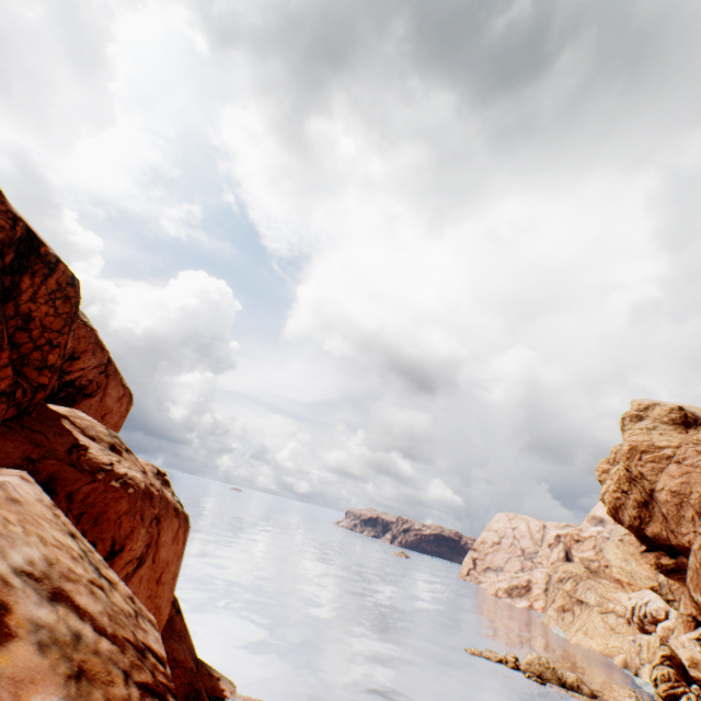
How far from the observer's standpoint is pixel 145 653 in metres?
4.50

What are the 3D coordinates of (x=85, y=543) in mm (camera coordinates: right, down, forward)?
(-4454, 3256, 5902)

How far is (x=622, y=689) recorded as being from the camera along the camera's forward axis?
54.8 meters

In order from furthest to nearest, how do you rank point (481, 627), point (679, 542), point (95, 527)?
point (481, 627)
point (679, 542)
point (95, 527)

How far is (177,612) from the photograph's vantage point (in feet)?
94.4

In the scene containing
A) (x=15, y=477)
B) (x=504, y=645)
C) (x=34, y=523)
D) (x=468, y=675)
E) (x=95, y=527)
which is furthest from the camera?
(x=504, y=645)

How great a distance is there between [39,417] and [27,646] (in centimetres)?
1377

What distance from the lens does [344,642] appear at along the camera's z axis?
152 feet

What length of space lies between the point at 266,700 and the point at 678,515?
4539 cm

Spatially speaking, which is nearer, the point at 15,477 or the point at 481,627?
the point at 15,477

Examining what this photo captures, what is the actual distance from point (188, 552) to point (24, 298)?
77470 mm

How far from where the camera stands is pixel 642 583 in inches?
3093

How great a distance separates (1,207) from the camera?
35.6ft

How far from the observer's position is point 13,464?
11.4m

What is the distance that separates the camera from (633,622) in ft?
245

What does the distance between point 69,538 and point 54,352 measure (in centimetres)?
1098

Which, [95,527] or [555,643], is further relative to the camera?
[555,643]

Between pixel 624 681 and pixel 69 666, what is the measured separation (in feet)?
297

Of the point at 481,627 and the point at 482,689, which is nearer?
the point at 482,689

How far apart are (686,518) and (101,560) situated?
53018 millimetres

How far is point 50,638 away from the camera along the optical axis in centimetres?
351

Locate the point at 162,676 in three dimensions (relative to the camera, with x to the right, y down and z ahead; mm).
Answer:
(-2366, 4104, 4414)

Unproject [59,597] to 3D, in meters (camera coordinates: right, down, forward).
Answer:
(-3.33, 2.83, 4.02)
